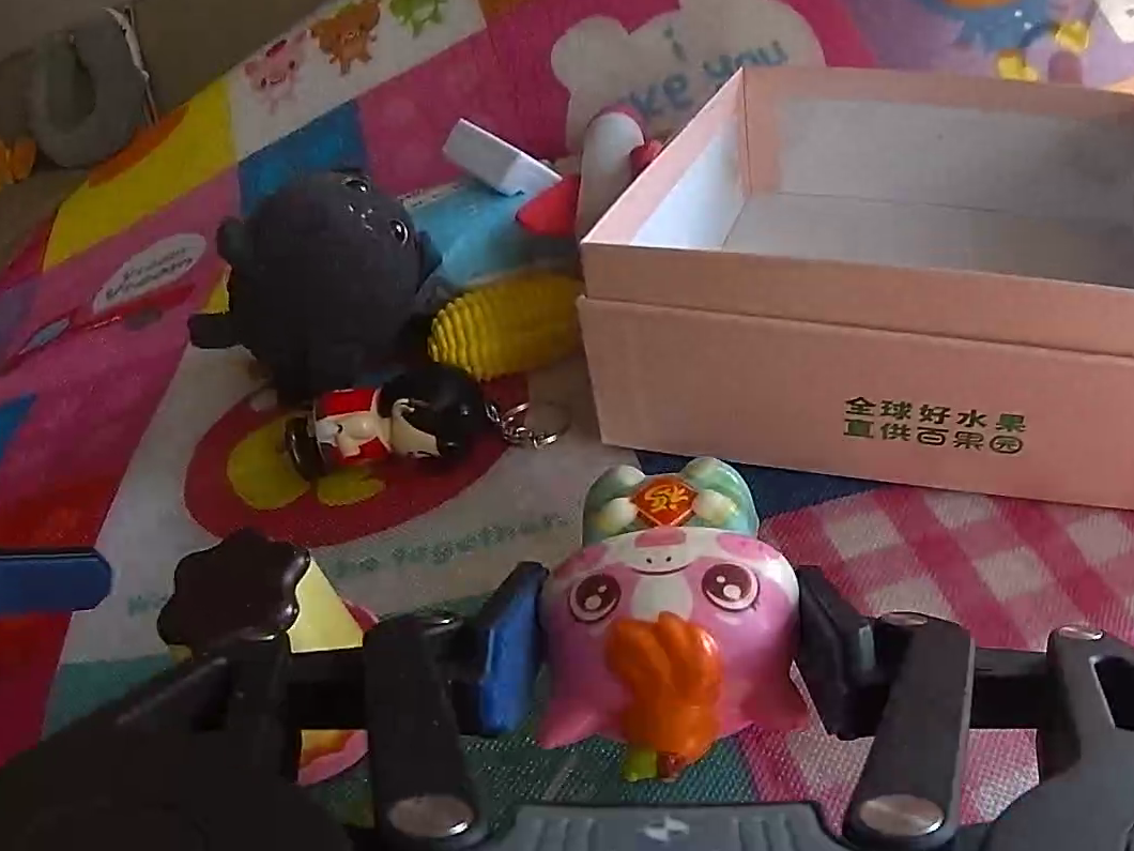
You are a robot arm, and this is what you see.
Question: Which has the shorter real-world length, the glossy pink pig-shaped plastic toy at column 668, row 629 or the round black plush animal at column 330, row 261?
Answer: the glossy pink pig-shaped plastic toy

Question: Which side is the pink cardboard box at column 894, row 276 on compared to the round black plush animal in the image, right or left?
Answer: right

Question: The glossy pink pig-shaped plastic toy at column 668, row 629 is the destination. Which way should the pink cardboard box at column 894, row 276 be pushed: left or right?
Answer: left

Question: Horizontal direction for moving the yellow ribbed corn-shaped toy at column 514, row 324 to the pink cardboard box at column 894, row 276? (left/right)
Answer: right

